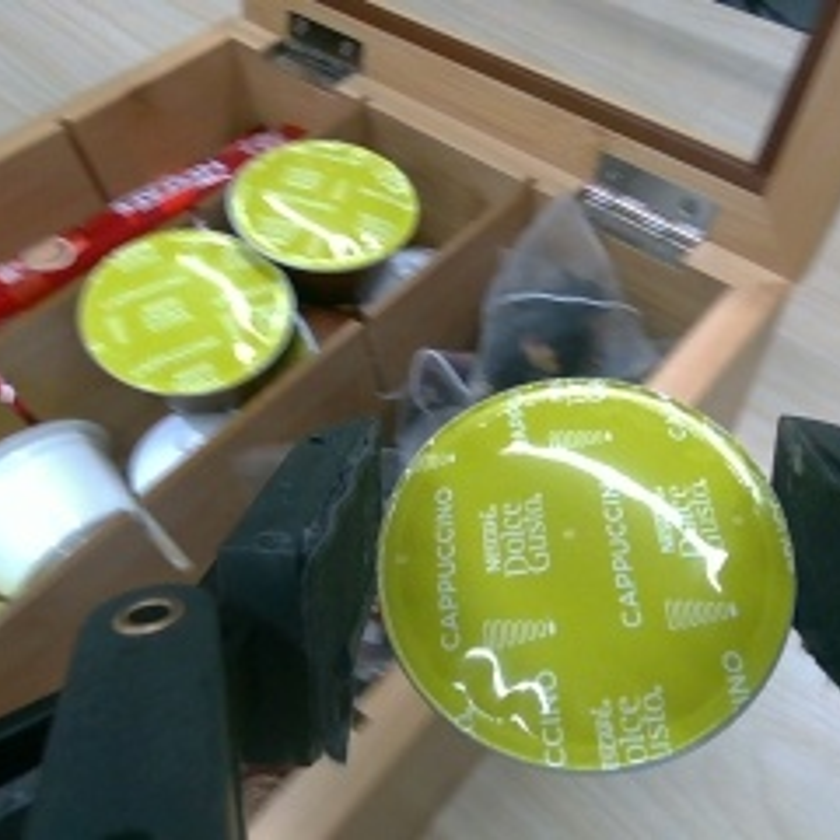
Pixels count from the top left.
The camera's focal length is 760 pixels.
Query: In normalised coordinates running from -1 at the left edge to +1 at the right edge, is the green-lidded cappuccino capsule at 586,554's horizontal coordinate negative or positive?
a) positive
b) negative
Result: a) positive
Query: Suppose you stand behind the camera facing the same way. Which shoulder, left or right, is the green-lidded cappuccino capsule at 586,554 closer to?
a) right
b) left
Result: a) right
